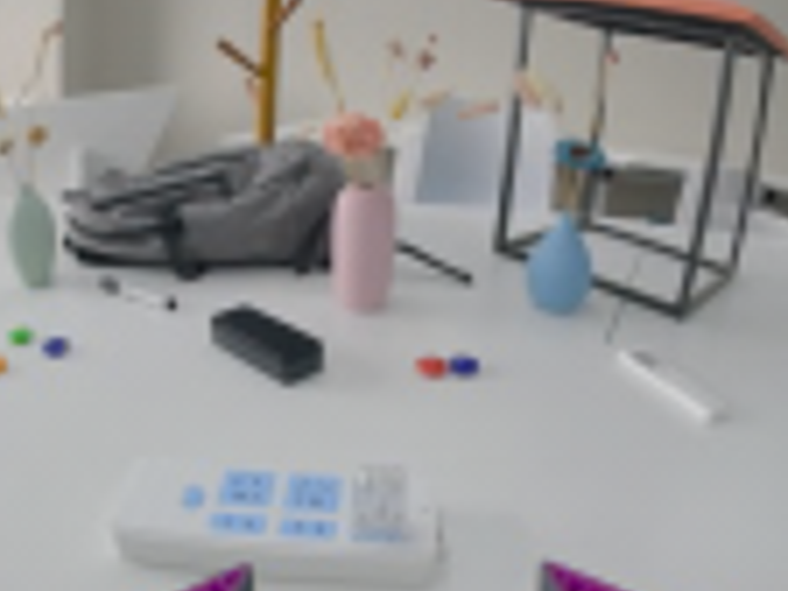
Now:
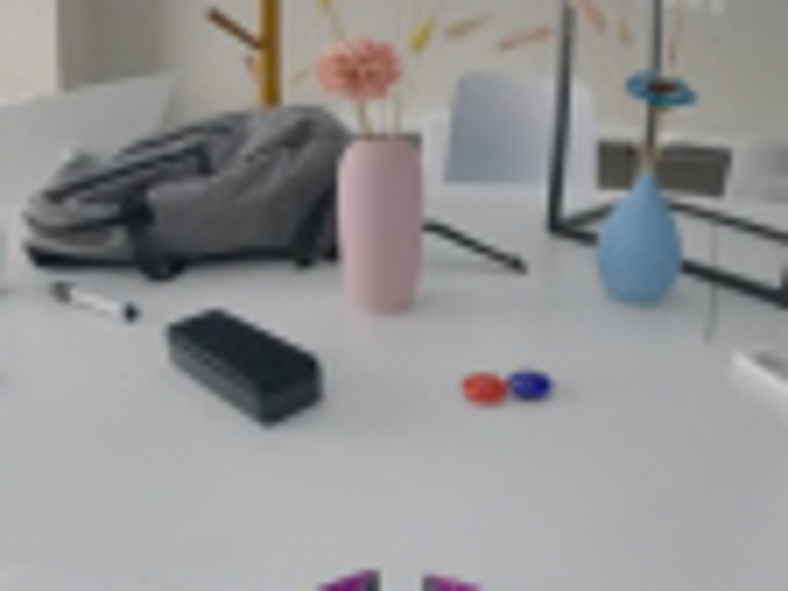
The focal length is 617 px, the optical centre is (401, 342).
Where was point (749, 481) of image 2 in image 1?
[608, 434]
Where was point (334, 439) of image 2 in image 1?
[331, 396]
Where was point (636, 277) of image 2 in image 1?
[556, 292]
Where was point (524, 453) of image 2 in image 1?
[455, 408]
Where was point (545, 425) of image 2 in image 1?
[472, 393]
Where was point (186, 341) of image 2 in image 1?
[229, 327]
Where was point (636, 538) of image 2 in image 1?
[522, 459]
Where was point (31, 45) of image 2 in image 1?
[36, 44]
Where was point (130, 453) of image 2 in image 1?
[194, 400]
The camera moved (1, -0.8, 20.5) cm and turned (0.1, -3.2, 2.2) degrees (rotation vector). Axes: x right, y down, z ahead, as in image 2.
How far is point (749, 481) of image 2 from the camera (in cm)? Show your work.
Same point in image 1: (608, 434)
Lens distortion: too large to triangulate
Depth by eye ≈ 33.0 cm
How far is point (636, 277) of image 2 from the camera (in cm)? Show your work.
Same point in image 1: (556, 292)
Lens distortion: too large to triangulate
Depth by eye ≈ 57.5 cm
